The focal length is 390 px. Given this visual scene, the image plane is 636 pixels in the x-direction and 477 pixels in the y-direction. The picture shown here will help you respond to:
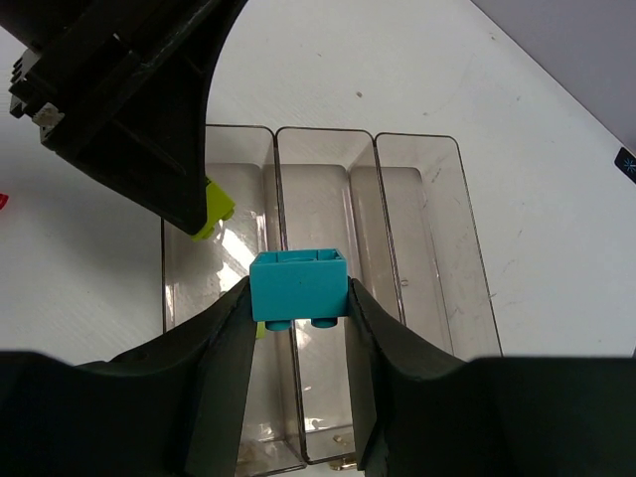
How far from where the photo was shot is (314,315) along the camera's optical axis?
0.418ft

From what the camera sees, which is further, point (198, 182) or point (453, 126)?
point (453, 126)

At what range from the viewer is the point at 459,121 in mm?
415

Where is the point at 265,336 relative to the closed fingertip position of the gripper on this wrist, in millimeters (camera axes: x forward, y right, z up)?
(155, -35, -55)

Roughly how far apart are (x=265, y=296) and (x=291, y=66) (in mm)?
312

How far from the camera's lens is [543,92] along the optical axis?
46.2 cm

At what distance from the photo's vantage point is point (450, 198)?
13.36 inches

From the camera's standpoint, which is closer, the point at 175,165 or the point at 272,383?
the point at 175,165

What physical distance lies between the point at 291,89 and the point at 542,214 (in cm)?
29.2

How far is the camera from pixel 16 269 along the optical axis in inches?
10.63

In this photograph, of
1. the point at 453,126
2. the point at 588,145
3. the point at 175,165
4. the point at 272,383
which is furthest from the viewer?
the point at 588,145

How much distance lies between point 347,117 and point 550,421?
1.222ft

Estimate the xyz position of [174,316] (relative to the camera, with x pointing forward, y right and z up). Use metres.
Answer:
(0.290, -0.107, -0.054)

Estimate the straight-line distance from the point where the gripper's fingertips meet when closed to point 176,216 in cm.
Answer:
9.1

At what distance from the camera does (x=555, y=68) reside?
47.0 cm

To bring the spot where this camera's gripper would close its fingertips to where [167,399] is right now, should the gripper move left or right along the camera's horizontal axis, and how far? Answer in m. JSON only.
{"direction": "left", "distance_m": 0.017}

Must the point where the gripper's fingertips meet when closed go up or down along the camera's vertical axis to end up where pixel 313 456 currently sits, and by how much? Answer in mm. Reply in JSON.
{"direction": "down", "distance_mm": 112}

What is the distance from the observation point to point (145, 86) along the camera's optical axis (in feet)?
0.524

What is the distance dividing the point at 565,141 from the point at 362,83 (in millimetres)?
257

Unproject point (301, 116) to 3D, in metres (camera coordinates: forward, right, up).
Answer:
(0.363, -0.016, 0.119)

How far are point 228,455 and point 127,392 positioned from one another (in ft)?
0.207

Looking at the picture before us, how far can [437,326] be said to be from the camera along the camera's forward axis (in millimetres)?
346

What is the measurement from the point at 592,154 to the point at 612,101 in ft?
0.218

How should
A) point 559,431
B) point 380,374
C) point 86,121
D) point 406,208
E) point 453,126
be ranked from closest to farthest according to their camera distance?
point 559,431
point 380,374
point 86,121
point 406,208
point 453,126

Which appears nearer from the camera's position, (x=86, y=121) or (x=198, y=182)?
(x=86, y=121)

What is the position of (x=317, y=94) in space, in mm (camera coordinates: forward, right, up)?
(374, -1, 144)

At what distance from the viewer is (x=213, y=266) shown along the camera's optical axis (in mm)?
307
